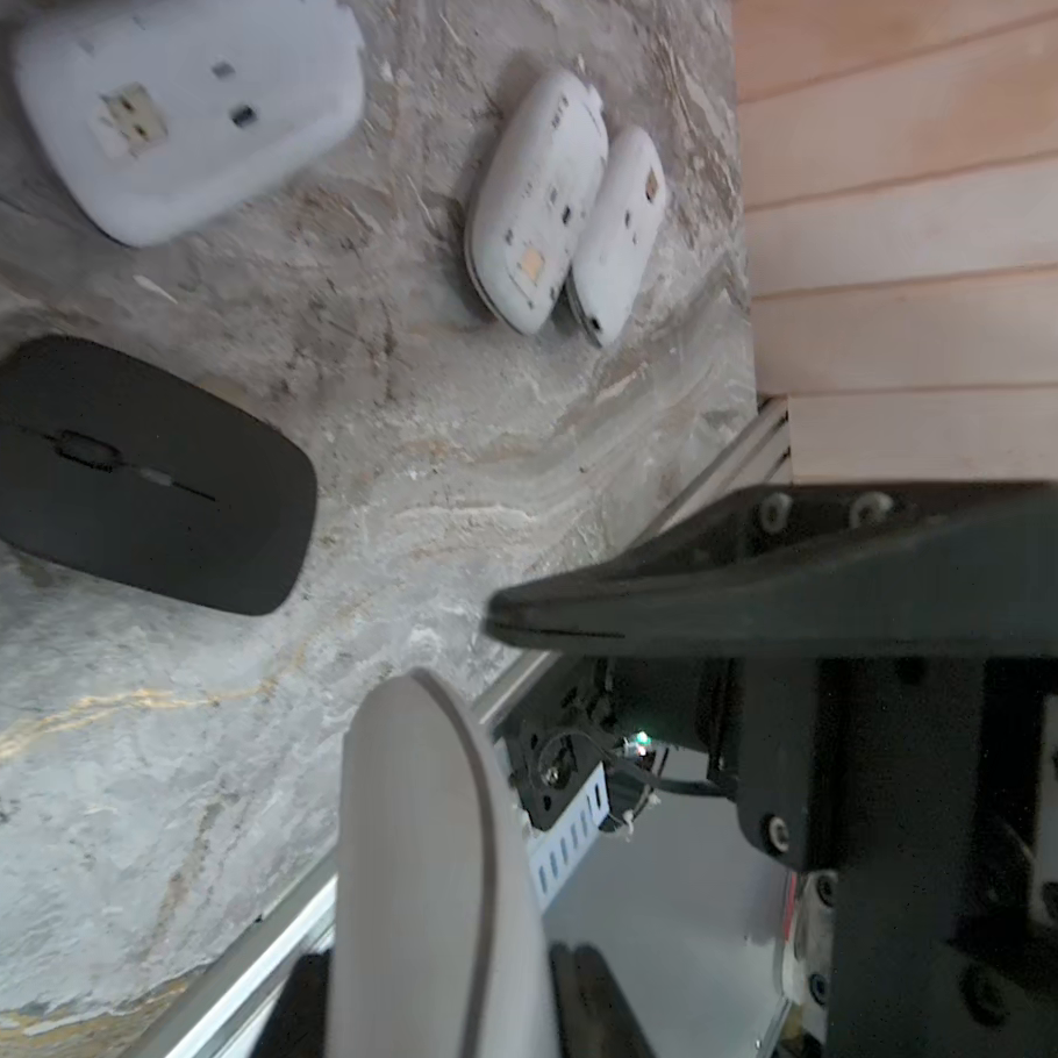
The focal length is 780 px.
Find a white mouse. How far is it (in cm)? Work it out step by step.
Position in the image: (548, 162)
Edges: (493, 312), (578, 79)
Apparent span = √((578 - 493)² + (312 - 79)²) = 248 px
Real span ≈ 11.0 cm
Depth = focal length × real span / apparent span = 780 × 11.0 / 248 = 34.6 cm
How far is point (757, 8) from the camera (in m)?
0.507
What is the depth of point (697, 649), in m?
0.122
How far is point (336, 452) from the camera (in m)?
0.294
